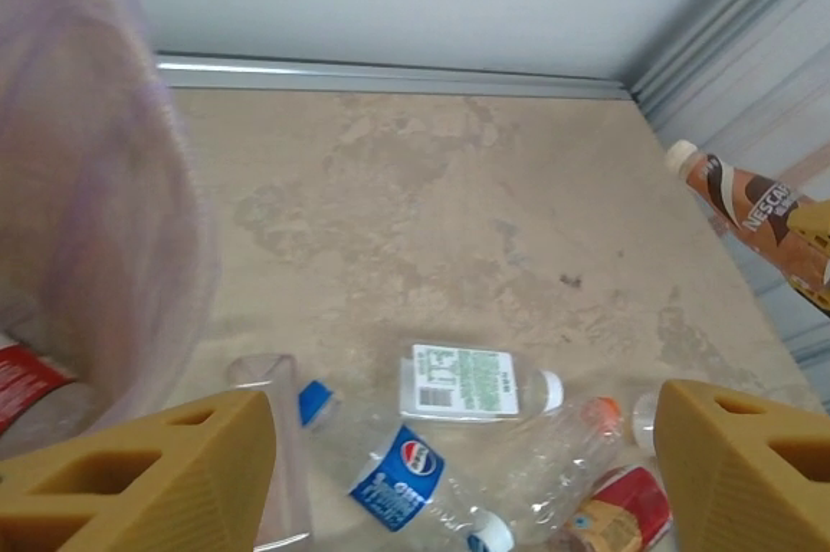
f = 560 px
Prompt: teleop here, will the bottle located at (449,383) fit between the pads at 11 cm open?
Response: yes

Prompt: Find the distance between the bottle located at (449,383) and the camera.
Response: 449 mm.

